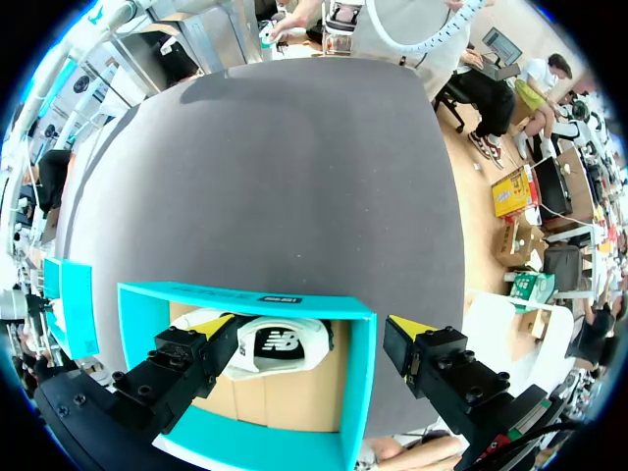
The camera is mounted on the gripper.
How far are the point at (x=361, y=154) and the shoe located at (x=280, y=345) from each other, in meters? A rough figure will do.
About 0.37 m apart.
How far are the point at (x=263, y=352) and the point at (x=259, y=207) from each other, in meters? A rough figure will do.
About 0.25 m apart.
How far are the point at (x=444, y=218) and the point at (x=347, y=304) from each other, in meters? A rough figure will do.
About 0.27 m apart.
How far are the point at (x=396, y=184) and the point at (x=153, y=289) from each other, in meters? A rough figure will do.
About 0.44 m apart.
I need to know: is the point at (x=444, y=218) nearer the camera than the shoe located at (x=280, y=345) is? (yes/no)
no
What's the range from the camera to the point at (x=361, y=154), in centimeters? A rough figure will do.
Depth: 38 cm.
